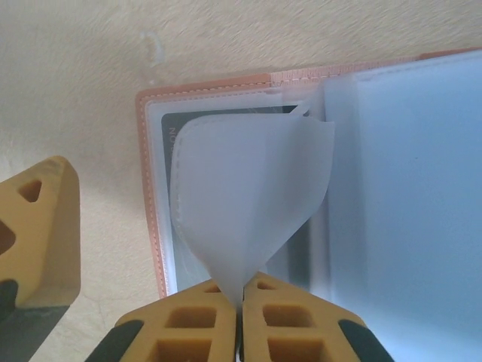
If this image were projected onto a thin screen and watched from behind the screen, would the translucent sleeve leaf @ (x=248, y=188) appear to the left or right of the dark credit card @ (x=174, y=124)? left
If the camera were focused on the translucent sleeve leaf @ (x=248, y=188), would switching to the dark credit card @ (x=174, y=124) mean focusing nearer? no
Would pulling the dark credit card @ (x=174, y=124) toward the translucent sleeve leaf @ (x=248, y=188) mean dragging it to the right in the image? yes
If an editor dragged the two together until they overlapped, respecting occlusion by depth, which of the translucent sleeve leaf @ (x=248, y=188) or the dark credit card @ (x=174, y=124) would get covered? the dark credit card
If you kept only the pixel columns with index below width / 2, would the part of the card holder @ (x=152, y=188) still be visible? yes
